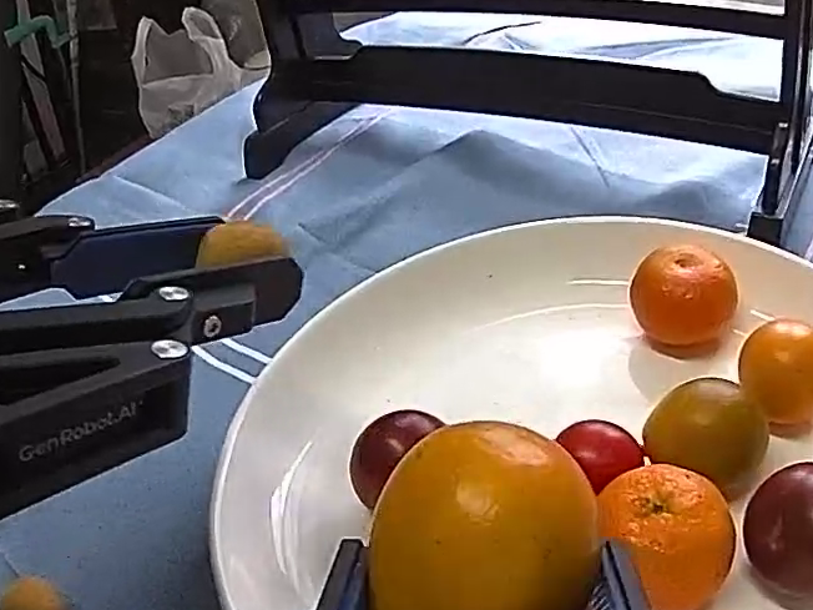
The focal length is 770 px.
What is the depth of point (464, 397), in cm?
30.3
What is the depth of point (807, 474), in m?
0.209
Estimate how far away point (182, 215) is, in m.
0.461
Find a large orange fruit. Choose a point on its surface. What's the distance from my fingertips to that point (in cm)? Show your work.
Where the fingertips would meet: pixel (493, 580), depth ≈ 12.9 cm
Large orange fruit: pixel (483, 549), depth ≈ 10.1 cm
Ahead = object depth − fingertip depth = 10.1 − 12.9 = -2.8 cm
Right of the fingertips ≈ -0.2 cm
Down from the fingertips ≈ -1.2 cm
Total distance = √(ahead² + right² + down²) = √((-2.8)² + (-0.2)² + (-1.2)²) = 3.1 cm
